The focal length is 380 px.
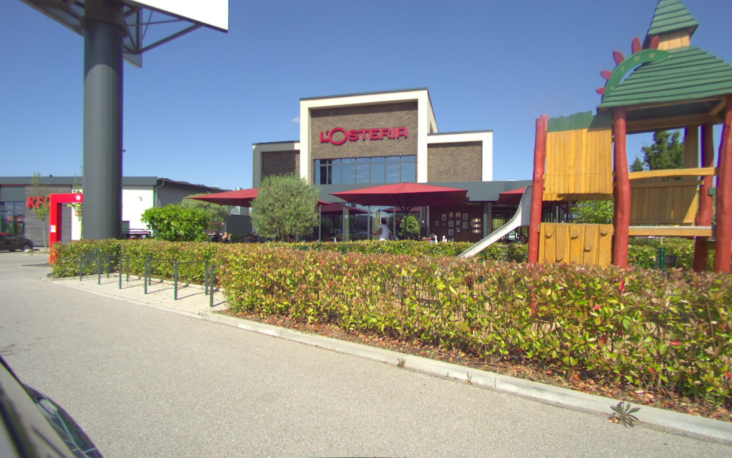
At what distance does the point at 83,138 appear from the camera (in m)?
13.5

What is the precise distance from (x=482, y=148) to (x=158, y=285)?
17432mm

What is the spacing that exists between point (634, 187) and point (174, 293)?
9.83 metres

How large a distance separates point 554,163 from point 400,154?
1679 centimetres

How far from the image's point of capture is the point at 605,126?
228 inches

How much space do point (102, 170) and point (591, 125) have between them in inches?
589

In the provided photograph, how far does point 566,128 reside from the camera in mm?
6113

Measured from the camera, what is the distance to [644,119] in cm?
656

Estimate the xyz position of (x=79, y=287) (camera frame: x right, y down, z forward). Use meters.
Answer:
(-7.60, 1.56, 10.28)

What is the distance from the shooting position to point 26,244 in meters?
30.7

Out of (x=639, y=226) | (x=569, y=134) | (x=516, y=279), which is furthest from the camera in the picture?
(x=569, y=134)

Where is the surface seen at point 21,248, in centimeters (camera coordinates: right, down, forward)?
(-2700, 158, 3032)

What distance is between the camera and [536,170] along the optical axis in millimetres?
6327

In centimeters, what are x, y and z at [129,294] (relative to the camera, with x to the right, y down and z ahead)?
(-545, 153, 896)

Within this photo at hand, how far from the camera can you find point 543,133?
7.50 m

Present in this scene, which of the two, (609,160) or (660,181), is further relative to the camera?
(660,181)

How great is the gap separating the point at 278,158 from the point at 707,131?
2178cm

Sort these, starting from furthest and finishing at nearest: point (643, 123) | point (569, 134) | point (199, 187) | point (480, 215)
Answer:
1. point (199, 187)
2. point (480, 215)
3. point (643, 123)
4. point (569, 134)

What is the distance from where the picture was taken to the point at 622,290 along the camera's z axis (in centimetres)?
319

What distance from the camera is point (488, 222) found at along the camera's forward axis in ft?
69.6

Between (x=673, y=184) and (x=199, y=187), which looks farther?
(x=199, y=187)

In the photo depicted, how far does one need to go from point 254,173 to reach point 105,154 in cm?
1157
